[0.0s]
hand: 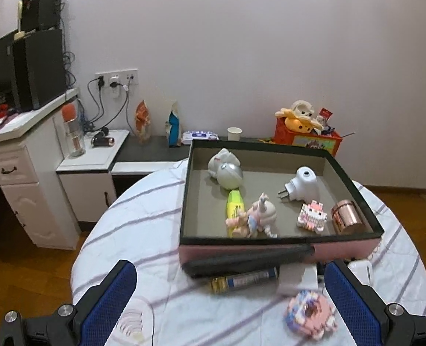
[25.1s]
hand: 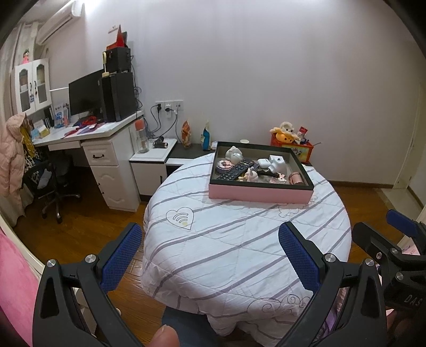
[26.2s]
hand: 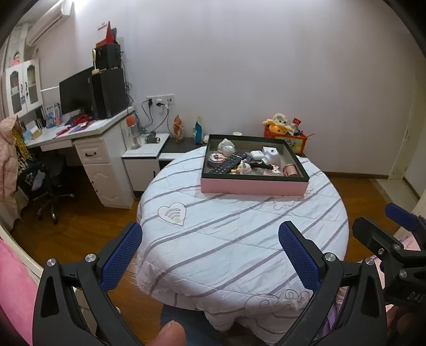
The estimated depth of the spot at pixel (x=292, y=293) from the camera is 7.8 inches.
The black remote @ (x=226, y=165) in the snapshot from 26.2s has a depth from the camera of 17.9 inches.
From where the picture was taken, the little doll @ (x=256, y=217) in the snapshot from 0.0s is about 11.4 inches away.
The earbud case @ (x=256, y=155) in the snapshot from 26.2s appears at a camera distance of 20.3 inches.
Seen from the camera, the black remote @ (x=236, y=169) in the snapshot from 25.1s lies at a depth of 18.6 inches.
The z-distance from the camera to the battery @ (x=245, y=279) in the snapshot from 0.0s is 9.2 inches.
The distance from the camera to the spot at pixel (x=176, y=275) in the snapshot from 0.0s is 9.7 inches.
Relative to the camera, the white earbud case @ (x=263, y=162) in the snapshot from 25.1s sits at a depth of 20.8 inches.
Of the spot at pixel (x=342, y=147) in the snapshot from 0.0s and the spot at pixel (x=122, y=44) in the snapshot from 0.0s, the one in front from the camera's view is the spot at pixel (x=122, y=44) in the snapshot from 0.0s.
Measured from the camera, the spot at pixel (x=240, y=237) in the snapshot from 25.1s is 12.5 inches away.
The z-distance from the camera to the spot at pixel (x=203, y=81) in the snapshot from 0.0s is 44.0 inches.
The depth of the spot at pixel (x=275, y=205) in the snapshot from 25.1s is 15.5 inches.
